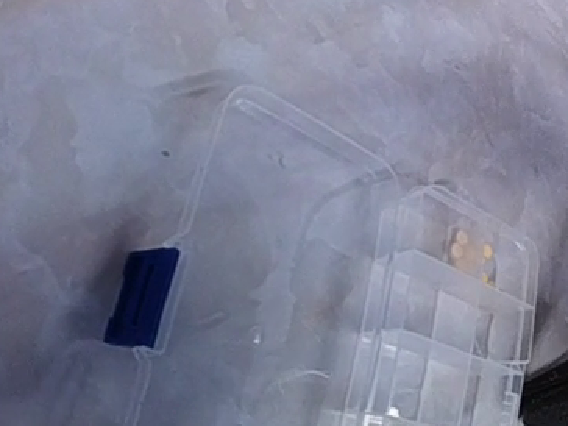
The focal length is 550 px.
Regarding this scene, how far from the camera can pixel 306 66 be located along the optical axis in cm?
18.8

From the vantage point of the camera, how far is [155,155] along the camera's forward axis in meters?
0.152

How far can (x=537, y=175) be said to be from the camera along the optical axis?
0.243 meters

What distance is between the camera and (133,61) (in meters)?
0.156

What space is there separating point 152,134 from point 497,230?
144 millimetres

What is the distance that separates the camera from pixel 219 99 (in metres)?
0.167

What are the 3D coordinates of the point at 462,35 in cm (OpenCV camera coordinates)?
(8.4, -8.4, 24.1)

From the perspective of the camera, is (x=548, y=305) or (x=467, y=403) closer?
(x=467, y=403)

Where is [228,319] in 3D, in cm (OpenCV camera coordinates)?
(-1.5, 2.9, 15.1)

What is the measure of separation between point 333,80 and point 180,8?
0.193 feet

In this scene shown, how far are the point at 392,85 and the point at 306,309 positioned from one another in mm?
96

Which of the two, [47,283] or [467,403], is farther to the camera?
[467,403]

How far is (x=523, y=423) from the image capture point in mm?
198

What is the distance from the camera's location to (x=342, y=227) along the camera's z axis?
178mm

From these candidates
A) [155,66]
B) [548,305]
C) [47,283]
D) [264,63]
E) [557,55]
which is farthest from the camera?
[557,55]

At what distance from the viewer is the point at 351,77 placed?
7.75 inches

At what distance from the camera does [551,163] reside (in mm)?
253

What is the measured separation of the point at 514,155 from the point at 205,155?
0.150 meters

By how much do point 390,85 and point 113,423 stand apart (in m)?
0.154

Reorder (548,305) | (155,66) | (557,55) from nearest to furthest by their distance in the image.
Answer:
(155,66), (548,305), (557,55)

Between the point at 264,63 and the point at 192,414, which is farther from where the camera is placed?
the point at 264,63

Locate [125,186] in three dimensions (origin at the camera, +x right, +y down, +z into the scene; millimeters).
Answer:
(-43, -7, 146)

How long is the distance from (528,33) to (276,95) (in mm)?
179
